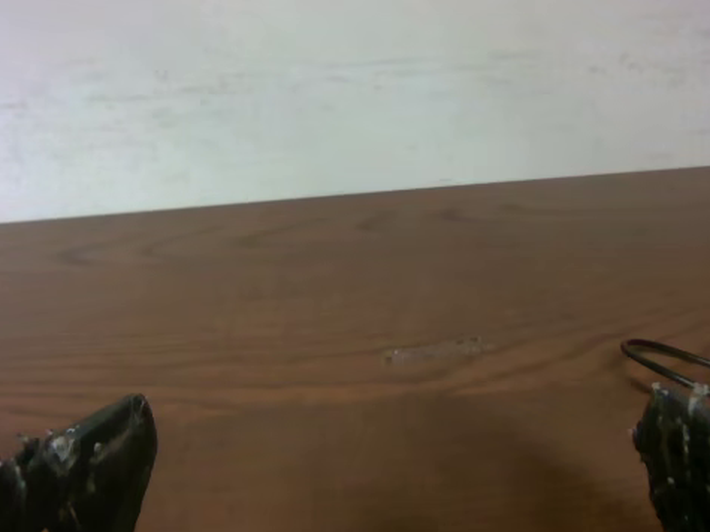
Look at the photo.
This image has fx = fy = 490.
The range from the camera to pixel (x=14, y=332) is 17.2 inches.
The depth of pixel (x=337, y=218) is 22.4 inches.
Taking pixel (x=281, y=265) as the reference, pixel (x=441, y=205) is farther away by 3.3 inches.
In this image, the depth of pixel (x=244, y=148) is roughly 23.6 inches.
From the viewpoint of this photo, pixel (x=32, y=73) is 21.9 inches away.
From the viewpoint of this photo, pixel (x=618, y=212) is 20.2 inches away.
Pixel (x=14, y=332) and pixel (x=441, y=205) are 17.3 inches apart.
